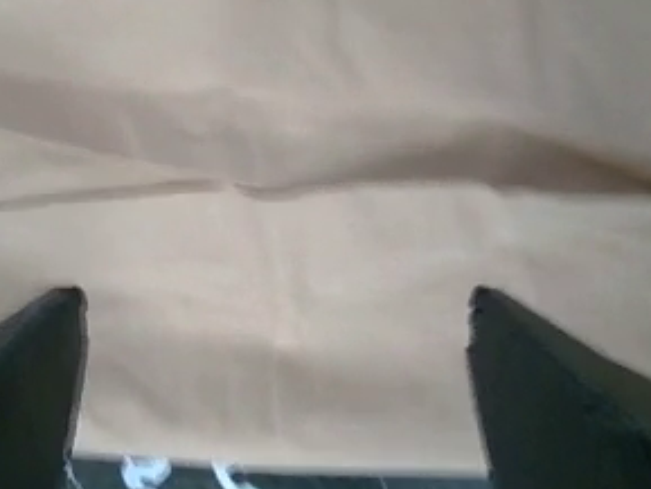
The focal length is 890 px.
I'd like the distance from the camera to the spot at pixel <649, 34>.
A: 25.7 cm
B: 16.0 cm
A
in the picture how much farther away the spot at pixel <116, 454> is than the spot at pixel <336, 206>
A: 4.9 cm
B: 10.2 cm
A
From the camera, how far is the spot at pixel <458, 438>?
A: 19.1 cm
B: 32.0 cm
C: 53.6 cm
D: 11.4 cm
B
Depth estimate for the spot at pixel <516, 1>, please.
A: 52.7 cm
B: 26.0 cm
B
What depth would a depth sensor at the camera report for the spot at pixel <30, 138>?
A: 60.3 cm
B: 15.7 cm
C: 118.0 cm
D: 30.8 cm
D
How far is it from the spot at pixel <30, 138> over to the spot at pixel <649, 34>?
A: 10.6 cm
B: 20.7 cm
C: 40.4 cm
B
Give me the depth of the spot at pixel <363, 442>.
A: 62.6 cm
B: 17.2 cm
C: 119.3 cm
D: 32.8 cm
D
